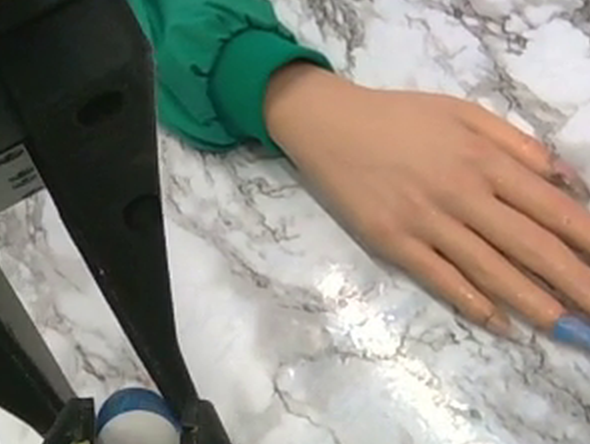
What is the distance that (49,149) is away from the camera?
119mm

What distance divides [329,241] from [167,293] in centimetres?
25.6

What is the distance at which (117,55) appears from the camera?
112 millimetres

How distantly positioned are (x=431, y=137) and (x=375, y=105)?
3.3 cm

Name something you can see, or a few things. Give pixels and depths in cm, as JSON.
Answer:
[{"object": "green sleeve", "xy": [205, 55], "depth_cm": 41.7}]

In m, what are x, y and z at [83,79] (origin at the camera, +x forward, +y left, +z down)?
(0.111, 0.030, -0.020)

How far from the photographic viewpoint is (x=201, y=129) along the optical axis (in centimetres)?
44.4

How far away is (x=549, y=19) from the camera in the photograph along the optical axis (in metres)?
0.448

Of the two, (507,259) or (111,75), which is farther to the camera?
(507,259)

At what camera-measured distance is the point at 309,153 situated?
0.407 meters

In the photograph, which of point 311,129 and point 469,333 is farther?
point 311,129

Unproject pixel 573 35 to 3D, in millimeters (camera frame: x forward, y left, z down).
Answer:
(439, -140, -94)

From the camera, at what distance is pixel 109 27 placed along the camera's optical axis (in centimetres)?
11.3

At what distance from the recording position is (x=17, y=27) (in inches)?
4.31

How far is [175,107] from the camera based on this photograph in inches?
17.54

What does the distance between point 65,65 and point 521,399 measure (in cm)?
28.6

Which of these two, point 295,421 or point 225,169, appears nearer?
point 295,421
